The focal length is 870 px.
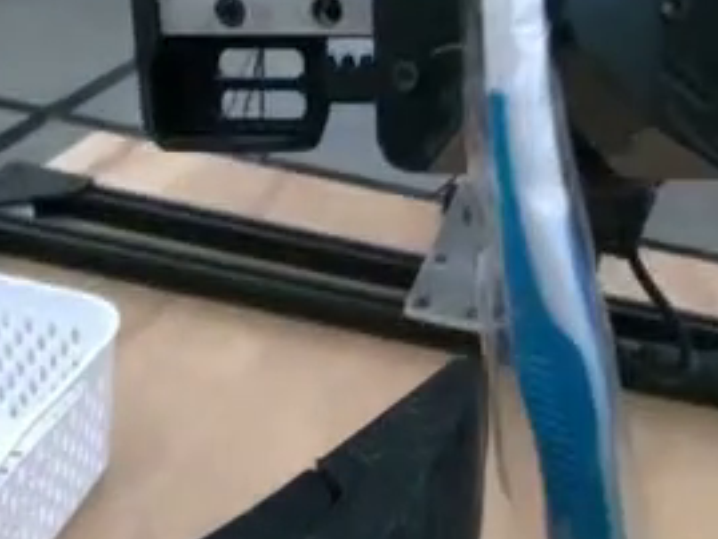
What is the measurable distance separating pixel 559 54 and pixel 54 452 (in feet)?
1.069

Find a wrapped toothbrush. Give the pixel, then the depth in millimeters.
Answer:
(537,254), 92 millimeters

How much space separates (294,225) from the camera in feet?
2.081

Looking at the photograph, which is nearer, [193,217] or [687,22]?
[687,22]

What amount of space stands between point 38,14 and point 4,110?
849 millimetres

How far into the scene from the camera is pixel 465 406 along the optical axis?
8.9cm

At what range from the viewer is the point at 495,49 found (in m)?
0.091

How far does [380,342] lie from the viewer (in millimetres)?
539

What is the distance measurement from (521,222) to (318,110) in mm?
109

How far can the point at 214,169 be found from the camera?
0.700 meters

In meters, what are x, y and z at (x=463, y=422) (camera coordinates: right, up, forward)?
(0.011, -0.015, 0.086)

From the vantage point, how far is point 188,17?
0.188 meters

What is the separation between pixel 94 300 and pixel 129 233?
210 mm

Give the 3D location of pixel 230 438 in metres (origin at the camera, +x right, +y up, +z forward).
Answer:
(-0.062, -0.086, 0.468)

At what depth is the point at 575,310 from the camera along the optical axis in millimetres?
92

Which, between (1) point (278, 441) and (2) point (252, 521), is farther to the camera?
(1) point (278, 441)

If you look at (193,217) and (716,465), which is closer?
(716,465)

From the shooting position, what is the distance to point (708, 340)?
1.748 ft
